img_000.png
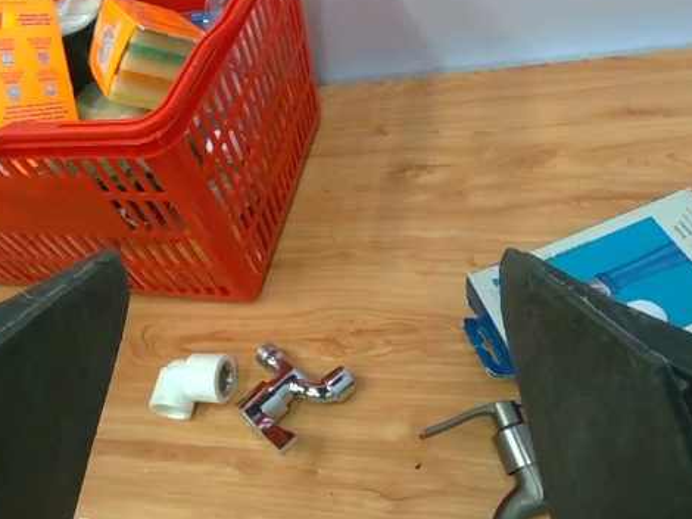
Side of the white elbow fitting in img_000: left.
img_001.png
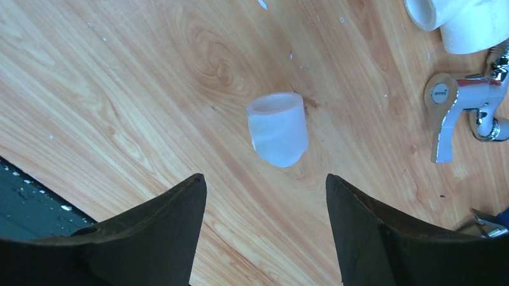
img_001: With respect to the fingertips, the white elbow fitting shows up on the right side of the frame.
